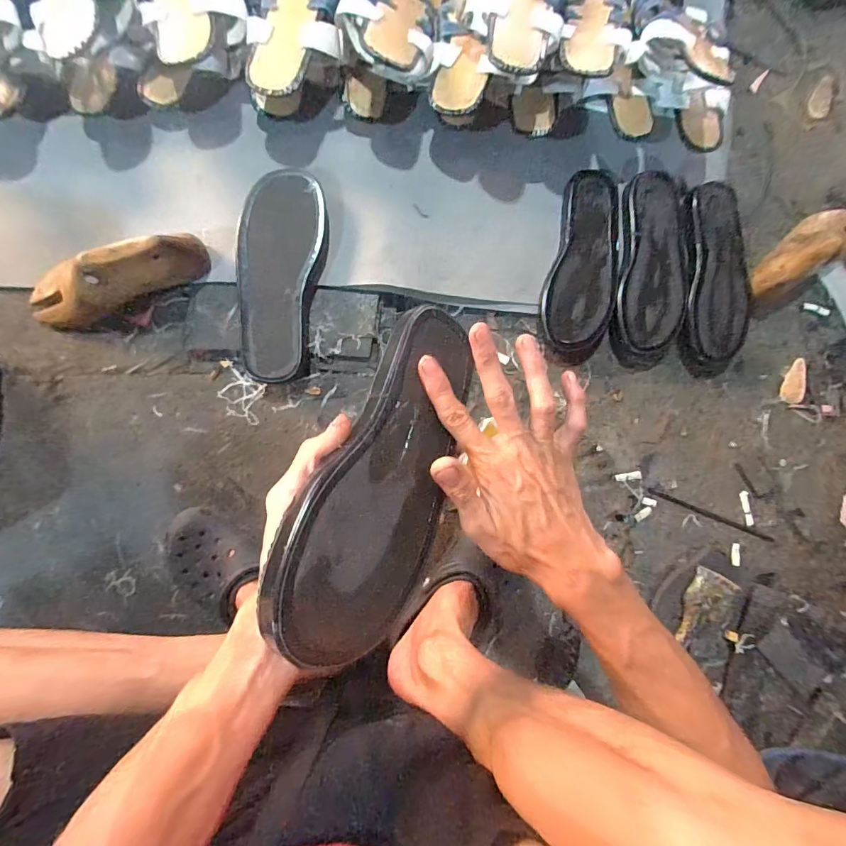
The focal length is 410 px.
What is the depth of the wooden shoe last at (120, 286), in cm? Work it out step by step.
Edges: (33, 316), (201, 240)
True span: about 22.0 cm
Span in the image = sqrt((201 - 33)^2 + (316 - 240)^2) = 184 px
Depth = focal length * true span / span in the image = 410 * 22.0 / 184 = 49.0 cm
